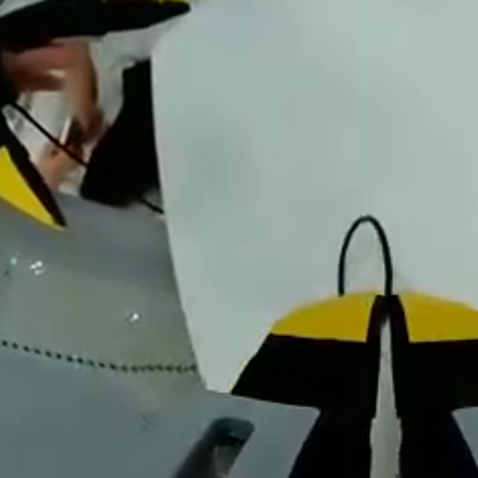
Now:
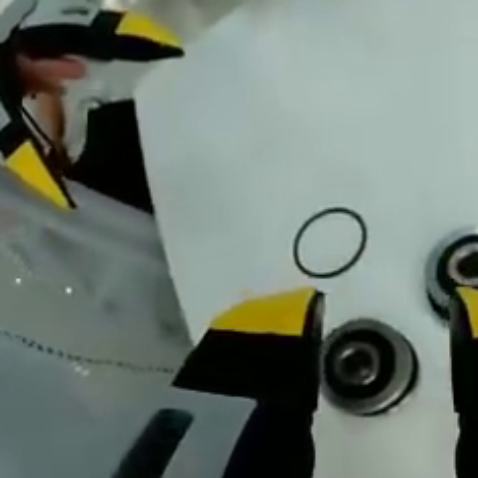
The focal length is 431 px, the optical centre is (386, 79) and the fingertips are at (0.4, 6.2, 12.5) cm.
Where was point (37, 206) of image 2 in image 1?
[18, 225]
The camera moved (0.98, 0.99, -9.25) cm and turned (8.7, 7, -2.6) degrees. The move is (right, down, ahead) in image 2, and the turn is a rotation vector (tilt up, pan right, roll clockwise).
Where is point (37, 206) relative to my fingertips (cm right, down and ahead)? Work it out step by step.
In image 1: (18, 225)
Lens distortion: too large to triangulate
Estimated depth ≈ 21.2 cm
Right of the camera ≈ -23.8 cm
Down from the camera ≈ 8.7 cm
From the fingertips = (right, down, depth) - fingertips = (-23.8, 8.7, 21.2) - (0.4, 6.2, 12.5) = (-24.2, 2.5, 8.7) cm
Between the fingers? no
